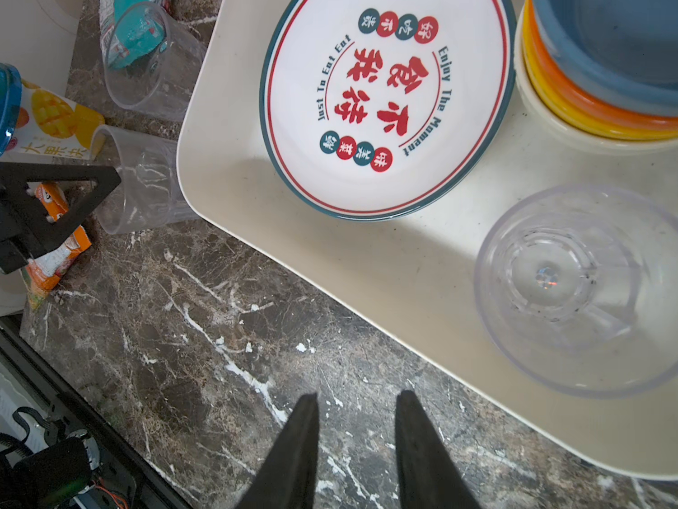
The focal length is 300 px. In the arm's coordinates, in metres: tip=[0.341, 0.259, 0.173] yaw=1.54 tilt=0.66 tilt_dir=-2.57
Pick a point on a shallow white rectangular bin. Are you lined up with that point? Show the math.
Shallow white rectangular bin: at (395, 268)
Going straight down, the gripper lands at: (414, 339)
Offset right in the image ≈ -0.031 m
Offset up in the image ≈ 0.034 m
Image right, in the arm's axes = (cos(yaw), sin(yaw)) = (cos(1.54), sin(1.54)) = (0.031, 1.000)
Image up, in the arm's axes = (-sin(yaw), cos(yaw)) = (-1.000, 0.031)
Move = offset right × image right + offset up × image up = -0.031 × (0.031, 1.000) + 0.034 × (-1.000, 0.031) = (-0.035, -0.030) m
New position = tip + move = (0.341, 0.259) + (-0.035, -0.030) = (0.306, 0.229) m
Distance to move = √((-0.035)² + (-0.030)²) = 0.046 m
Lined up (within 0.02 m)? 0.046 ≥ 0.02, so no
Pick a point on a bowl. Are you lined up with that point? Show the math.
Bowl: at (672, 40)
Going straight down, the gripper lands at: (414, 339)
Offset right in the image ≈ 0.111 m
Offset up in the image ≈ 0.126 m
Image right, in the arm's axes = (cos(yaw), sin(yaw)) = (cos(1.54), sin(1.54)) = (0.031, 1.000)
Image up, in the arm's axes = (-sin(yaw), cos(yaw)) = (-1.000, 0.031)
Move = offset right × image right + offset up × image up = 0.111 × (0.031, 1.000) + 0.126 × (-1.000, 0.031) = (-0.123, 0.115) m
New position = tip + move = (0.341, 0.259) + (-0.123, 0.115) = (0.218, 0.374) m
Distance to move = √((-0.123)² + 0.115²) = 0.168 m
Lined up (within 0.02 m)? 0.168 ≥ 0.02, so no
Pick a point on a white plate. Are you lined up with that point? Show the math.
White plate: at (389, 73)
Going straight down, the gripper lands at: (414, 339)
Offset right in the image ≈ -0.028 m
Offset up in the image ≈ 0.178 m
Image right, in the arm's axes = (cos(yaw), sin(yaw)) = (cos(1.54), sin(1.54)) = (0.031, 1.000)
Image up, in the arm's axes = (-sin(yaw), cos(yaw)) = (-1.000, 0.031)
Move = offset right × image right + offset up × image up = -0.028 × (0.031, 1.000) + 0.178 × (-1.000, 0.031) = (-0.179, -0.022) m
New position = tip + move = (0.341, 0.259) + (-0.179, -0.022) = (0.162, 0.237) m
Distance to move = √((-0.179)² + (-0.022)²) = 0.180 m
Lined up (within 0.02 m)? 0.180 ≥ 0.02, so no
